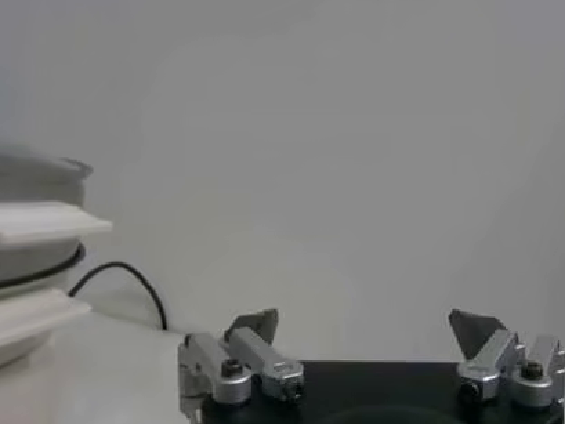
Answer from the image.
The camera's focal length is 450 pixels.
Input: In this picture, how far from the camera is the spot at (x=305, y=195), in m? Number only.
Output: 0.564
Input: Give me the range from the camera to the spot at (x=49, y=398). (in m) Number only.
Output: 0.369
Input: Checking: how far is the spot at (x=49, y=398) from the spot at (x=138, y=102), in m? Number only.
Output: 0.402
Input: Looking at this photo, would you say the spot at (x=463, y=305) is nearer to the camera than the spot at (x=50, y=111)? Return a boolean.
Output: true
